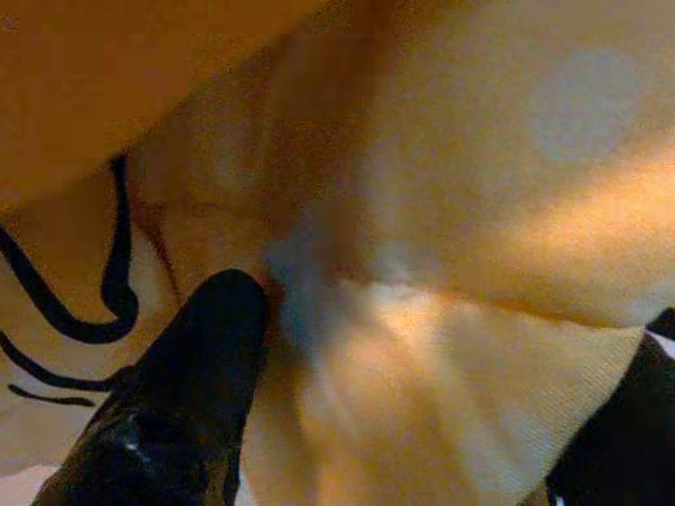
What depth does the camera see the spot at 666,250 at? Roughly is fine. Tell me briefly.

I'd say 2 in.

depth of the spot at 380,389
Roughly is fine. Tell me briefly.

That's 3 in.

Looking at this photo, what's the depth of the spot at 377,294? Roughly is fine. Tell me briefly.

Estimated at 3 in.

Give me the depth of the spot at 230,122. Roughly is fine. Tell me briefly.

About 4 in from the camera.

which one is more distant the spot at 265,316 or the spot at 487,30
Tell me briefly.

The spot at 265,316 is further away.

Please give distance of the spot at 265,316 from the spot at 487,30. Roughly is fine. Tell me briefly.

Roughly 2 in.

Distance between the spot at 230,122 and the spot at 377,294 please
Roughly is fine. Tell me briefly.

Looks like 2 in.

